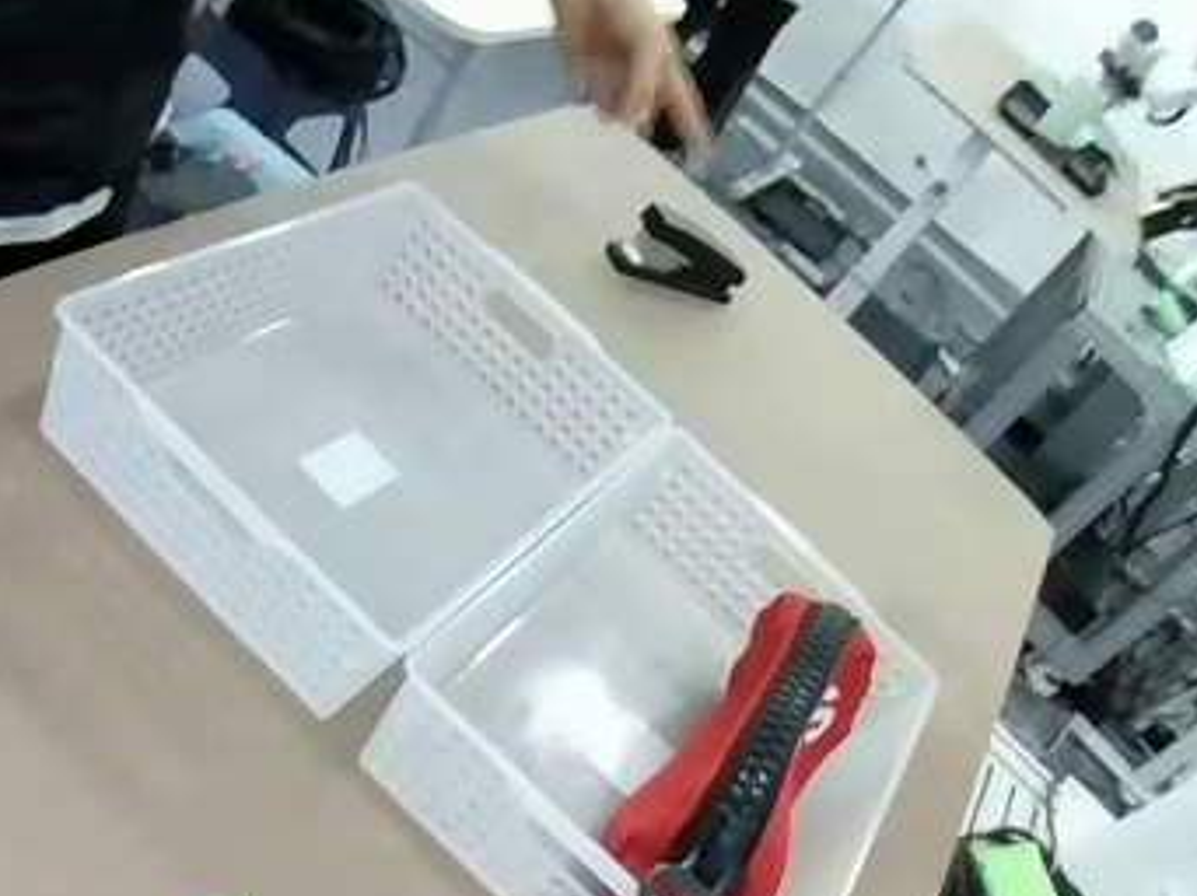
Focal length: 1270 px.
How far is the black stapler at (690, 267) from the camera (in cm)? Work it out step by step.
True size ≈ 9.2 cm
Endpoints: (636, 237), (734, 292)
Size in the image = √((734 − 636)² + (292 − 237)²) = 112 px
Distance = focal length × true size / size in the image = 1270 × 9.2 / 112 = 104.3 cm
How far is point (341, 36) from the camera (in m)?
1.905
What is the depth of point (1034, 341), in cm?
244.4
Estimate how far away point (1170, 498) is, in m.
2.467
